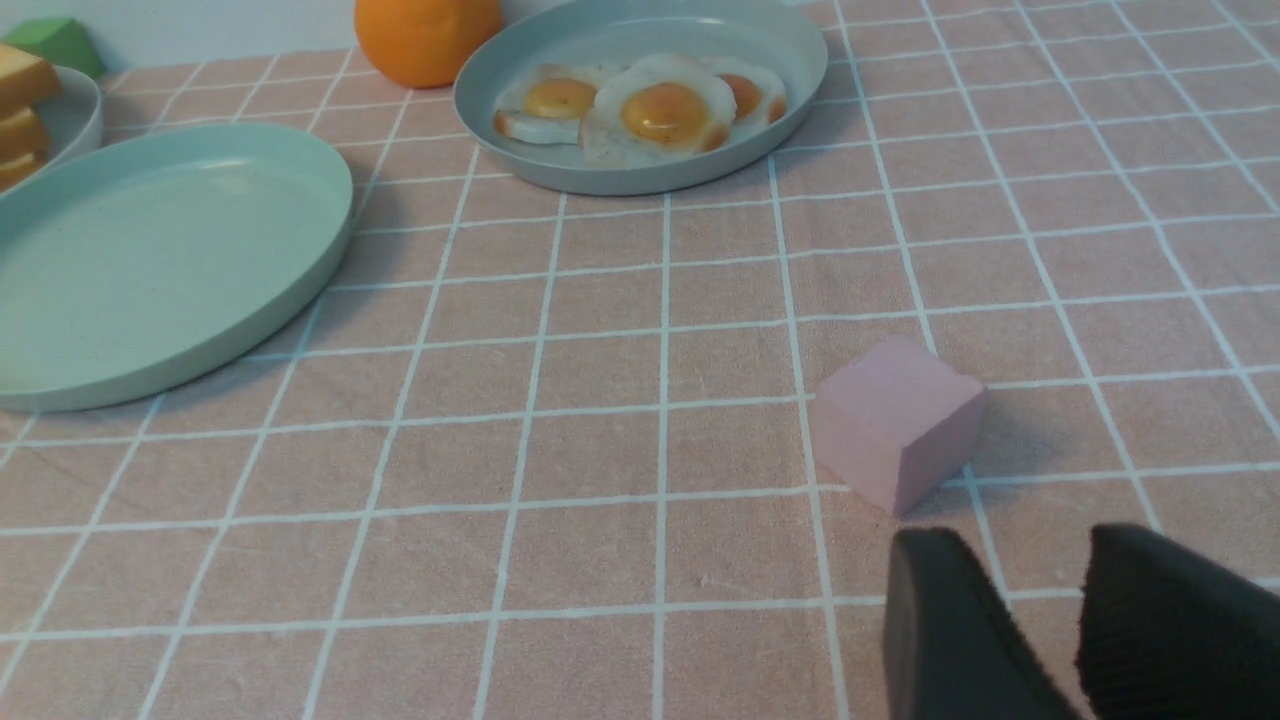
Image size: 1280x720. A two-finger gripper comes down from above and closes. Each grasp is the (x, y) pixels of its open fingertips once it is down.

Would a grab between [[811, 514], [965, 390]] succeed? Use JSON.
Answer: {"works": true}

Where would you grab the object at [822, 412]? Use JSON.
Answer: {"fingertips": [[772, 409], [978, 545]]}

